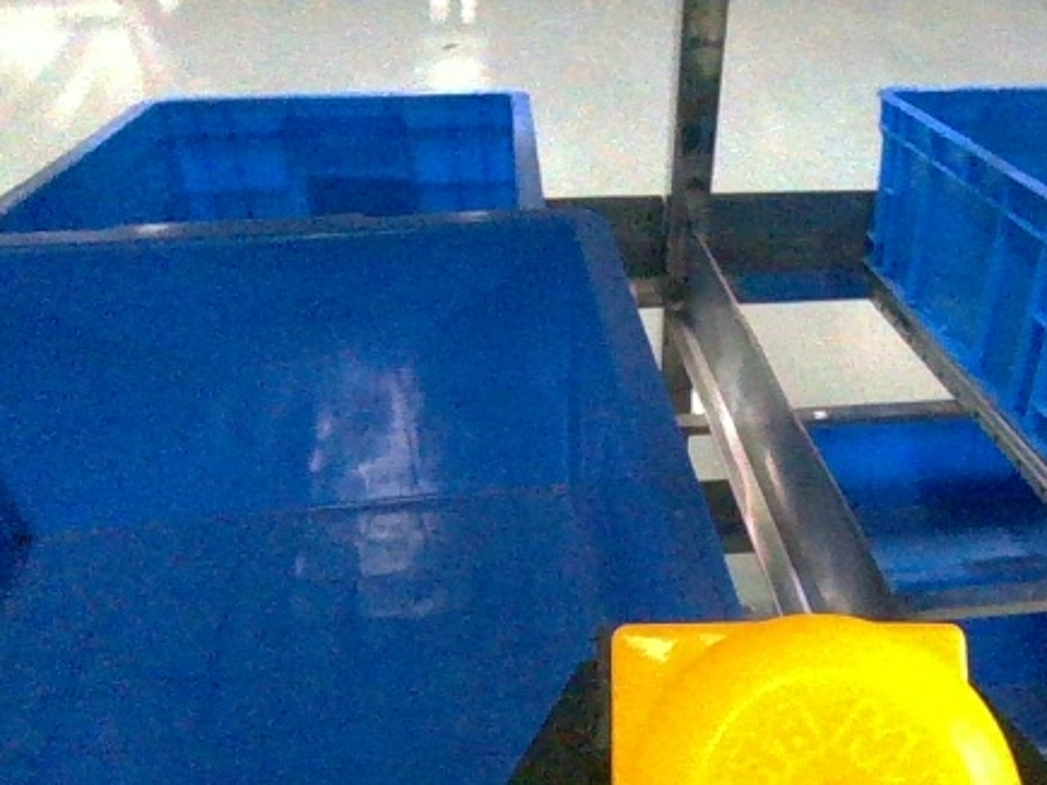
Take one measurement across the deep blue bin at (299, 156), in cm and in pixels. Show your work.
Actual size ≈ 34.7 cm
Edges: (46, 169), (532, 146)
Size in the image = √((532 - 46)² + (169 - 146)²) = 487 px
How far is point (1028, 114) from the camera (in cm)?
95.0
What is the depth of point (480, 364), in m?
0.530
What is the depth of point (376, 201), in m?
0.900
